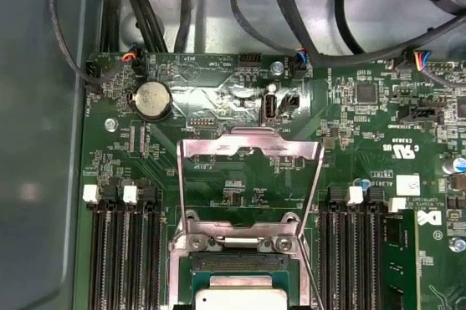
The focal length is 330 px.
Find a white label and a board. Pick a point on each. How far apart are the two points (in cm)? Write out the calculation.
White label: at (407, 184), depth ~ 18.5 cm
Board: at (390, 126), depth ~ 18.9 cm
Offset across the image ~ 3.4 cm
Depth offset = 18.9 - 18.5 = 0.4 cm
Distance = sqrt(offset across the image**2 + depth offset**2) = sqrt(3.4**2 + 0.4**2) = 3.4 cm
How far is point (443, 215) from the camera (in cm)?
18.3
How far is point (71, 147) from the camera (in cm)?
18.1
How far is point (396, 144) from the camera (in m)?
0.19
